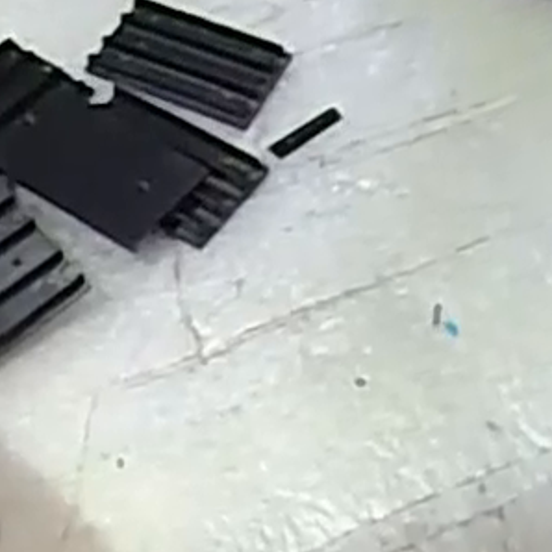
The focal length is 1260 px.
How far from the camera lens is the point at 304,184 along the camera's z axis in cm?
37.1

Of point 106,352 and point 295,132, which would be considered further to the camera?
point 295,132

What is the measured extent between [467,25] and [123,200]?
0.136 m

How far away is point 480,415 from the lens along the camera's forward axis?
0.326 m

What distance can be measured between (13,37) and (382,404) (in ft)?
0.550

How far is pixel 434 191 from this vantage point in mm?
372

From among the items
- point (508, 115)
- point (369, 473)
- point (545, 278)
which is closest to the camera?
point (369, 473)

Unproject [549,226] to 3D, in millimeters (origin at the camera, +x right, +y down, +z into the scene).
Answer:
(76, -14, 364)

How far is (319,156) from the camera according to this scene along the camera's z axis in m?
0.375

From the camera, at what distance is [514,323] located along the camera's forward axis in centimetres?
34.3

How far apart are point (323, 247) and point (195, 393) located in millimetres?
60

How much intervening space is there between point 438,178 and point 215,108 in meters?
0.069

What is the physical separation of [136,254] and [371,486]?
9.1 centimetres

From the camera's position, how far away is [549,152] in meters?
0.381

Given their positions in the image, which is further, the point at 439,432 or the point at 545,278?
the point at 545,278

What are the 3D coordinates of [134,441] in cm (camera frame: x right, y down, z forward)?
(-3.5, 4.1, 31.4)

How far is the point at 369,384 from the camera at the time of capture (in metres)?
0.327

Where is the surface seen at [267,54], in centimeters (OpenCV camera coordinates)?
(-0.3, -6.9, 39.6)

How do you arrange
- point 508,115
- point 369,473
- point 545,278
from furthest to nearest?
point 508,115
point 545,278
point 369,473

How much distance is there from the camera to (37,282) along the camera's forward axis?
329 mm

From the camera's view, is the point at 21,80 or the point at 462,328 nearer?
the point at 462,328

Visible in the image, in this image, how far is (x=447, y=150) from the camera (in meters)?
0.384

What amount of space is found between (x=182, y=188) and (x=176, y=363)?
0.055 metres
